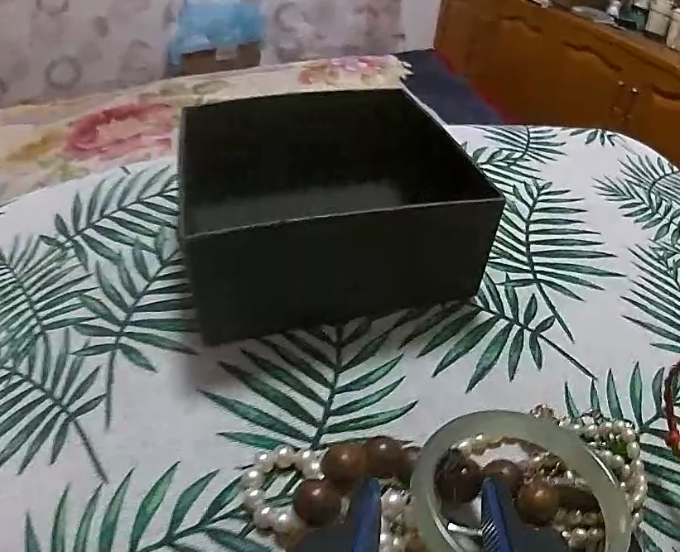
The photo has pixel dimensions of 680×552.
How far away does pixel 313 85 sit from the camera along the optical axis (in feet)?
4.082

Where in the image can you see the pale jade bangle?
(521, 491)

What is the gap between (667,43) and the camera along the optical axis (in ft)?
4.405

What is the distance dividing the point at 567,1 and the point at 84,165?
152.5cm

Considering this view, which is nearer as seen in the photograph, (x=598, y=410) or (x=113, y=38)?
(x=598, y=410)

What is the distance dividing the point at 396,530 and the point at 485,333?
115mm

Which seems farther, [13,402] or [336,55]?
[336,55]

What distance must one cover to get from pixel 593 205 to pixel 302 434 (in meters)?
0.252

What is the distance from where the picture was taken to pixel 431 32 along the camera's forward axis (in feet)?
7.124

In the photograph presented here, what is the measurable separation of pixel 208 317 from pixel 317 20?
208.4 cm

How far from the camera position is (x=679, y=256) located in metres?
0.279

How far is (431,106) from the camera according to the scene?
1189mm

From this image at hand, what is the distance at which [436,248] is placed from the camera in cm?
20.6

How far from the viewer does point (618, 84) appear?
130.8cm

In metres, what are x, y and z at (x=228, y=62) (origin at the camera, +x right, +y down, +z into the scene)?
(-0.435, -0.796, 1.750)

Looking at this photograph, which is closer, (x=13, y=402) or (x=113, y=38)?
(x=13, y=402)

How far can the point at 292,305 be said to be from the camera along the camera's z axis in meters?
0.207

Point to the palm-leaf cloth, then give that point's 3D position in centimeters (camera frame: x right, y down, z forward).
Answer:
(20,462), at (-13.1, 6.5, 16.4)

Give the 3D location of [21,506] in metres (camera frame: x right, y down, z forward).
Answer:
(-0.125, 0.077, 0.150)
